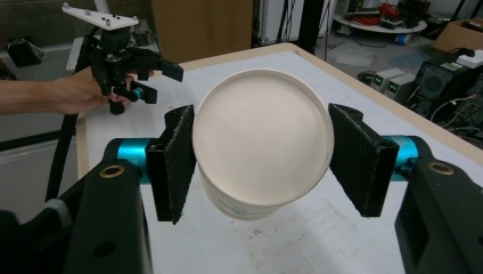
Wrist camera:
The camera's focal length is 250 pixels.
need width of the white paper cup at <262, 142>
[a] 0.05m [b] 0.03m [c] 0.09m
[a] 0.05m
